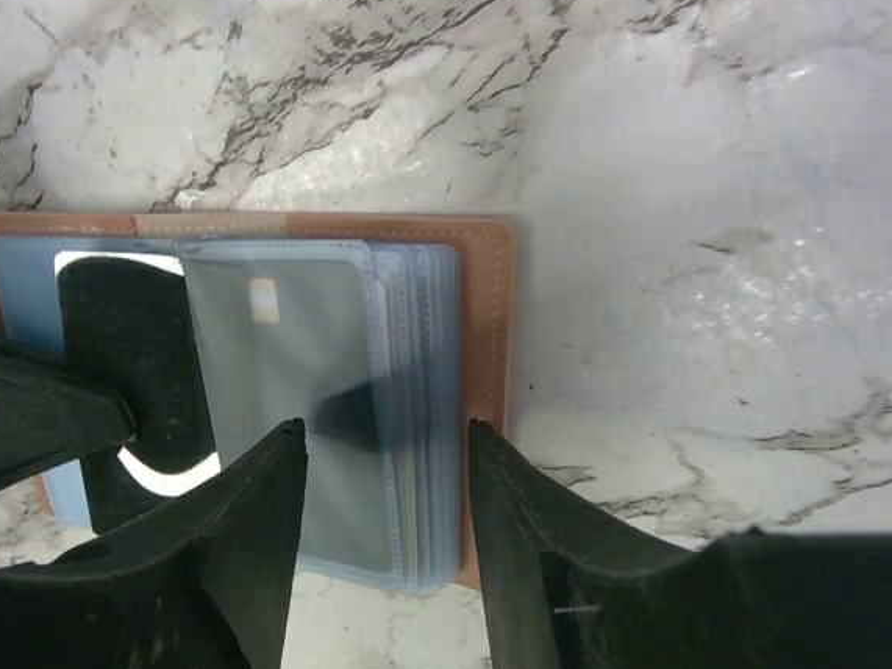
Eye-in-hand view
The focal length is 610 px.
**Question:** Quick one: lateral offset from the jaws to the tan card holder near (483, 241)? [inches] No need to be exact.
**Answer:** Right: 1 inch.

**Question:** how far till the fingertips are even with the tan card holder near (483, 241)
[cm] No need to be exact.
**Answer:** Around 3 centimetres.

